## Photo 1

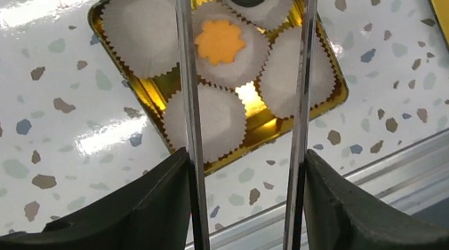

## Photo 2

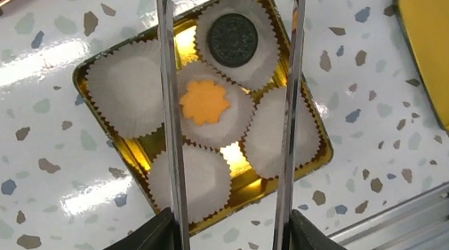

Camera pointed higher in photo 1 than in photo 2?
No.
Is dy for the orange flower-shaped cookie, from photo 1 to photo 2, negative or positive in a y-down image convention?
Positive.
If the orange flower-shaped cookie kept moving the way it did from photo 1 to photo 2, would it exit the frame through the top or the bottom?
The bottom.
